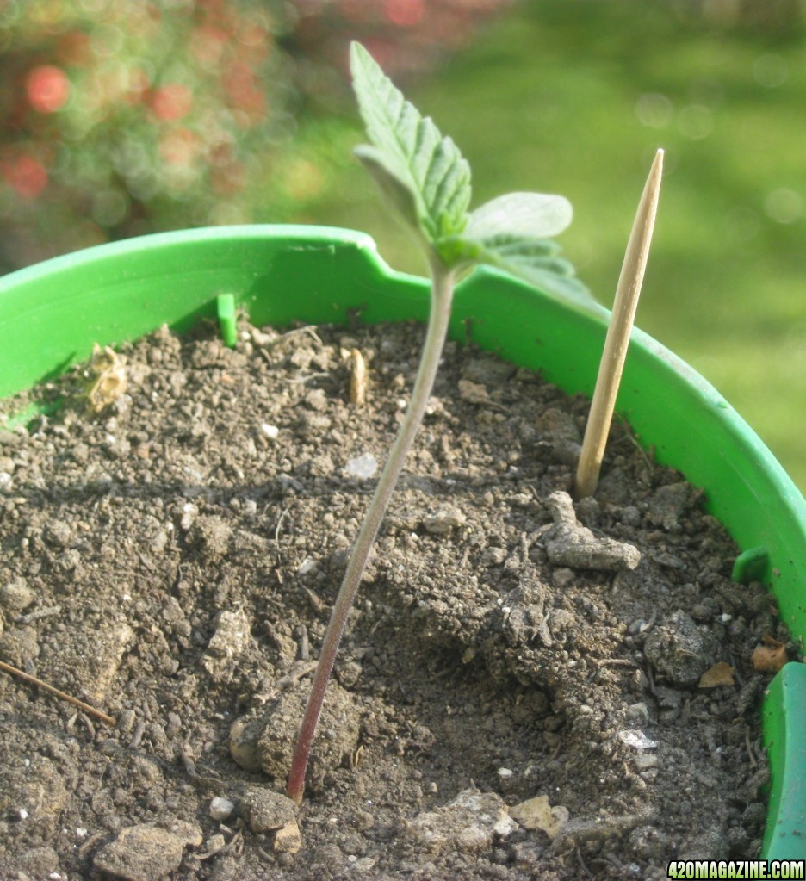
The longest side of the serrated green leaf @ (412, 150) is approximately 0.02 m.
